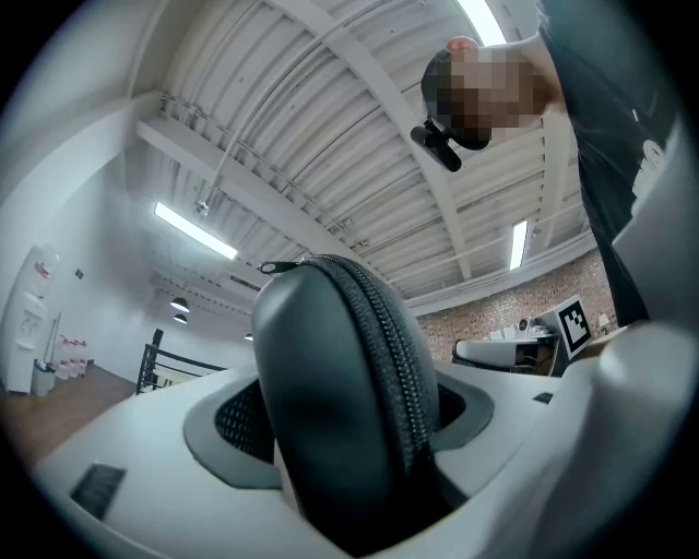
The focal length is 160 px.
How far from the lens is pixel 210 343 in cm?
456.7

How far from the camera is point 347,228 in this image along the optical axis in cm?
238.9

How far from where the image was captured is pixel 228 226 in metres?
2.281

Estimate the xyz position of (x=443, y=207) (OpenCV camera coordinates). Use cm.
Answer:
(110.3, -80.3, 166.1)

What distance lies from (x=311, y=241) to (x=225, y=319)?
219.61 inches

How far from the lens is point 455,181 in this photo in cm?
164.3

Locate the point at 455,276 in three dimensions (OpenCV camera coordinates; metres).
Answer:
(2.415, -0.017, 3.310)

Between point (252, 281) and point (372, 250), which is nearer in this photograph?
point (372, 250)

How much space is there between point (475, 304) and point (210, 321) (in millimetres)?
7987

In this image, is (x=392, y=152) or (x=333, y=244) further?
(x=333, y=244)

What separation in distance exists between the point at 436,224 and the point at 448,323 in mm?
2293

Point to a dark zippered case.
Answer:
(339, 404)

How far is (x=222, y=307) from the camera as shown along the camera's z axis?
5157 millimetres

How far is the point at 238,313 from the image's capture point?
18.164 feet

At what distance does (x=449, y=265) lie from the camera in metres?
2.997

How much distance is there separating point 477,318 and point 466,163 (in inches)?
117.33

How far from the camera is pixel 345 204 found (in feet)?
6.675

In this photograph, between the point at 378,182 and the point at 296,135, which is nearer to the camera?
the point at 296,135
